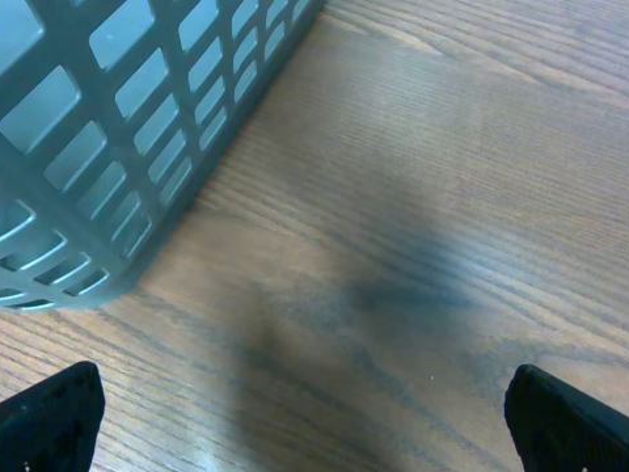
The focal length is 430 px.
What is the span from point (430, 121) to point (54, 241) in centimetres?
23.4

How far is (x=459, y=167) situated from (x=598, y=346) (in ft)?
0.417

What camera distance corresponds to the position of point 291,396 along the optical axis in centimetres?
21.2

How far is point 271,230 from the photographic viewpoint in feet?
0.813

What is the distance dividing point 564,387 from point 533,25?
1.107 feet

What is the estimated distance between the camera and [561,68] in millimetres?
313

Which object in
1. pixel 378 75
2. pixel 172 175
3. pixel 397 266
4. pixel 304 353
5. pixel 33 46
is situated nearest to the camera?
pixel 33 46

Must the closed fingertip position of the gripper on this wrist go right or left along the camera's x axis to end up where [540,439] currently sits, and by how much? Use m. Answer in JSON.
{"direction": "right", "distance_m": 0.048}

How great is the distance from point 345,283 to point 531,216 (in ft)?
0.404

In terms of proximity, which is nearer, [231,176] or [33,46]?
[33,46]

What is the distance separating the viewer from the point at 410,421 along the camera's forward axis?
211mm

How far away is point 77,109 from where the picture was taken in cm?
11.9

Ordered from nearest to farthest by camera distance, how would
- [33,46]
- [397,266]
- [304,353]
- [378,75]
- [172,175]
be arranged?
[33,46] < [172,175] < [304,353] < [397,266] < [378,75]

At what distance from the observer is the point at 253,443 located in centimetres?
20.2

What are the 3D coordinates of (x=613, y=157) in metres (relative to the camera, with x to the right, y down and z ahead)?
(0.196, -0.051, 0.283)

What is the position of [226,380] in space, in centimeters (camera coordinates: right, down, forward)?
(-4.5, 7.3, 21.3)

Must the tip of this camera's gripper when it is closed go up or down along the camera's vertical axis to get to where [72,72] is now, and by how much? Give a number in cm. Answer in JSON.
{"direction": "up", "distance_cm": 7.8}

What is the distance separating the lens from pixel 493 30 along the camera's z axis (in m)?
0.327

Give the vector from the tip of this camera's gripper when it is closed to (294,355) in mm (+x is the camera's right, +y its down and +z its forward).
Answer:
(-7, 28, 125)

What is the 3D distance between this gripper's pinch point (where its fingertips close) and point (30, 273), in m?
0.111

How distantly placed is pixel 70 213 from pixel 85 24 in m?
0.060

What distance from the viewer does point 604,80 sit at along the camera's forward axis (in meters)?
0.311

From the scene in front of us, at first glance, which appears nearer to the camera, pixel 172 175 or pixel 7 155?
pixel 7 155

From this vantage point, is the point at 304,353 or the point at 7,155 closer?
the point at 7,155

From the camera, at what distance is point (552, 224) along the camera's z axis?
0.260 metres

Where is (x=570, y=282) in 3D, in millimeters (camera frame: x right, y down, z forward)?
(146, 27, 245)

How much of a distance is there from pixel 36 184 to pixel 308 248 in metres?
0.149
